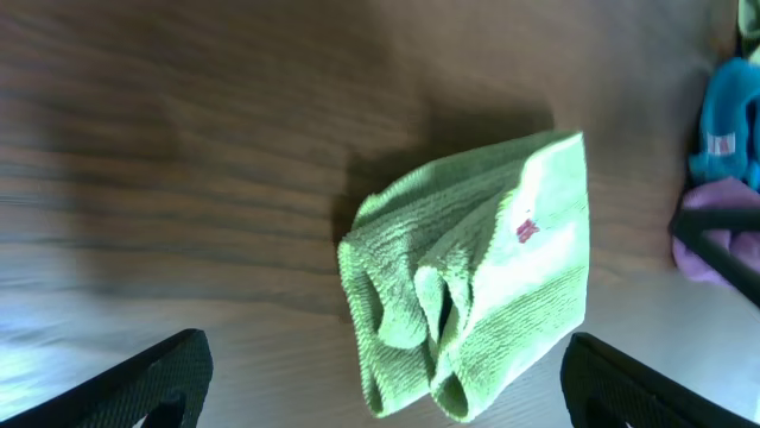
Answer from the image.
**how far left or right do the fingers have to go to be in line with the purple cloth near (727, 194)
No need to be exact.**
The left/right displacement of the purple cloth near (727, 194) relative to the tool tip is 0.32 m right.

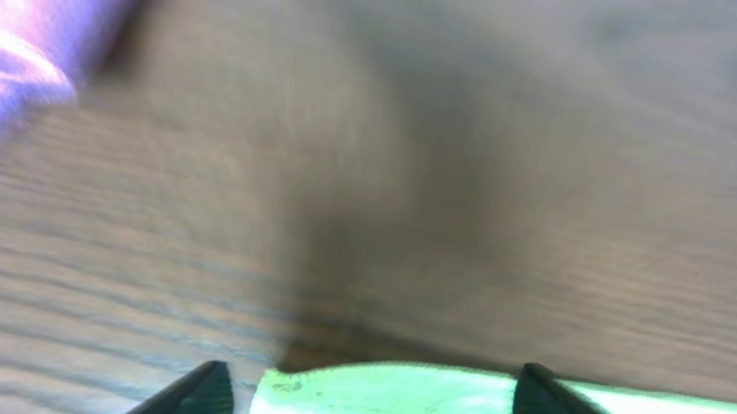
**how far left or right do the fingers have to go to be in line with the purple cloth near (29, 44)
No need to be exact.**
The left/right displacement of the purple cloth near (29, 44) relative to the tool tip is 0.11 m left.

